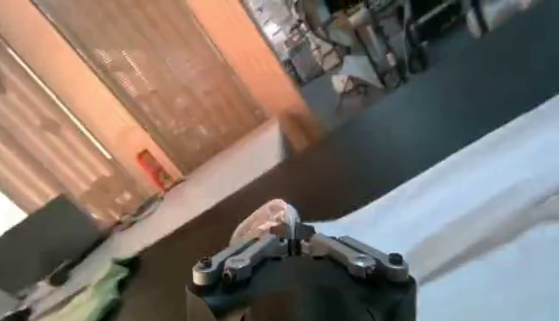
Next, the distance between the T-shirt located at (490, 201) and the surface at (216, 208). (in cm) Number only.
56.2

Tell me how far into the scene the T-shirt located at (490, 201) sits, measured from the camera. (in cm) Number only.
26.7

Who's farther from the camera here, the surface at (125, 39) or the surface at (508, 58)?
surface at (125, 39)

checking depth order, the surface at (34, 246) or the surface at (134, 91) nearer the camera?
surface at (34, 246)

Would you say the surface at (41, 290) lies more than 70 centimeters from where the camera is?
Yep.

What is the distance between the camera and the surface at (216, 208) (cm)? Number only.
70.2

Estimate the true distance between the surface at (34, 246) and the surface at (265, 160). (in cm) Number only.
97.8

